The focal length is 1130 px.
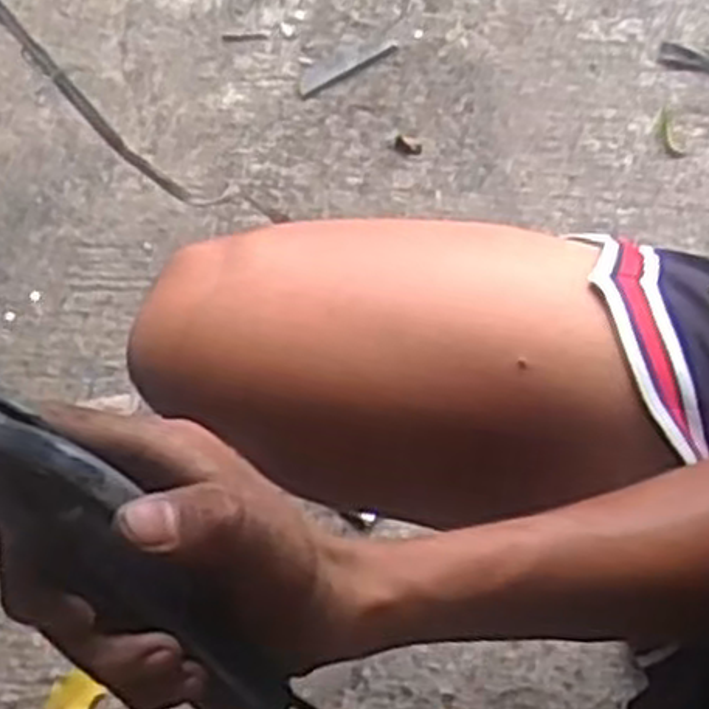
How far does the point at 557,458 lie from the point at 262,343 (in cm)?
14.3

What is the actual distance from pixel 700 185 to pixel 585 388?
429 mm

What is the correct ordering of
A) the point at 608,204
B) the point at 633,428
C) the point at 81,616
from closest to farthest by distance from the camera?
1. the point at 81,616
2. the point at 633,428
3. the point at 608,204

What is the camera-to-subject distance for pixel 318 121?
3.029ft

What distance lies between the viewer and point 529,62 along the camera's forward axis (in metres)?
0.91

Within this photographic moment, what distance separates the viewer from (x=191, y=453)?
36.4 centimetres

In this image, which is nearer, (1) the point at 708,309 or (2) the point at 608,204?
(1) the point at 708,309

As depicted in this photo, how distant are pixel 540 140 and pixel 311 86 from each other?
0.20m

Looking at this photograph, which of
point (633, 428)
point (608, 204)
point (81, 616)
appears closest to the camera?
point (81, 616)

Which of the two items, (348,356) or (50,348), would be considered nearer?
(348,356)

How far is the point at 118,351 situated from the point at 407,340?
17.05 inches

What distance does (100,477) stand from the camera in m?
0.32

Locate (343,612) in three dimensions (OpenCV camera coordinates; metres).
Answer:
(-0.004, 0.082, 0.368)

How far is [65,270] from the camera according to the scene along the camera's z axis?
2.972ft

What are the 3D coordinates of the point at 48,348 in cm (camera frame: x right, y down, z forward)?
(-24.2, -0.5, 89.5)

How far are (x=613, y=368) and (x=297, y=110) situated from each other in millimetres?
500

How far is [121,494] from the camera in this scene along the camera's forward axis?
316 mm

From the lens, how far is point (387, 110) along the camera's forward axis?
3.017ft

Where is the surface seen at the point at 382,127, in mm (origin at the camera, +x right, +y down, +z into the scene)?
(23, -184, 915)

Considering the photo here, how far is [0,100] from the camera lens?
949mm

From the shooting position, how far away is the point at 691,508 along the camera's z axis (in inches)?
16.80

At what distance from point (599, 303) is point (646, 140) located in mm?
416

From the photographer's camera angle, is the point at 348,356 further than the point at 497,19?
No
